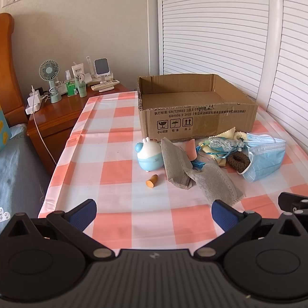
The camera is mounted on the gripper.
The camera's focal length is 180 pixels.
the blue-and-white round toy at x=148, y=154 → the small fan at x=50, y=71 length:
717 mm
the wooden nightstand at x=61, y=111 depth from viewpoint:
641 mm
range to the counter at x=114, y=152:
344 mm
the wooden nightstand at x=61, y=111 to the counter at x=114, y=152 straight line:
455 mm
